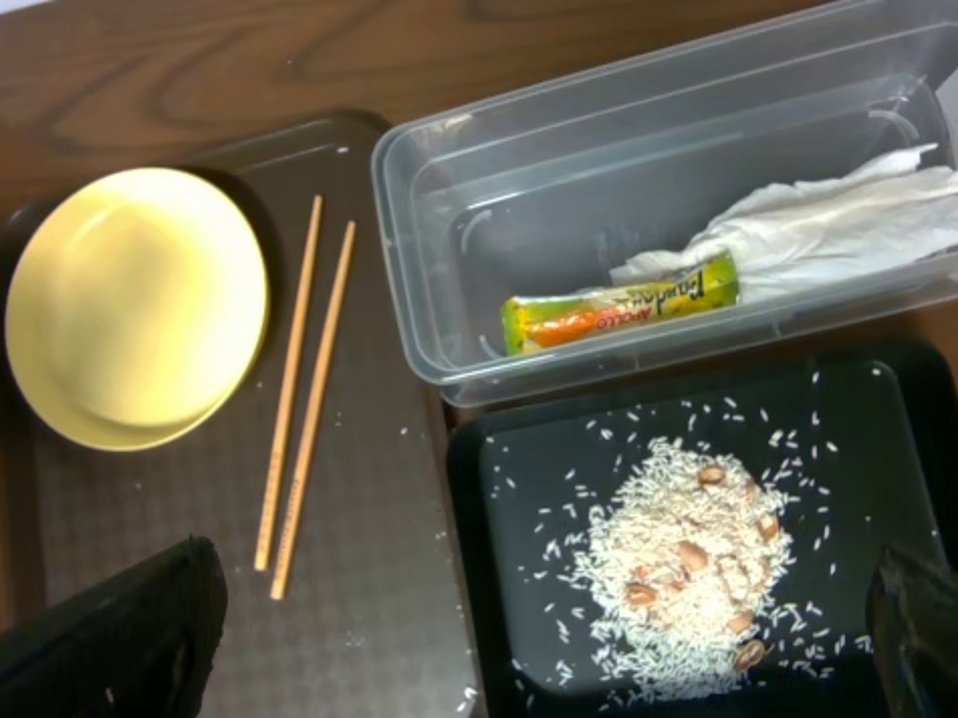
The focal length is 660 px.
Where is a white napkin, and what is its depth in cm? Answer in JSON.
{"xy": [813, 232], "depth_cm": 36.3}
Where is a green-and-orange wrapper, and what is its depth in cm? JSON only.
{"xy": [545, 321], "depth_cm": 37.1}
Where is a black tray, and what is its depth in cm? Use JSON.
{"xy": [898, 474], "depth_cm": 36.1}
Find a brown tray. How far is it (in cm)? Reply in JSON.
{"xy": [347, 654], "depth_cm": 38.9}
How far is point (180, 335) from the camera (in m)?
0.432
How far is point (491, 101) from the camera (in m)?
0.319
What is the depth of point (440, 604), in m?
0.385
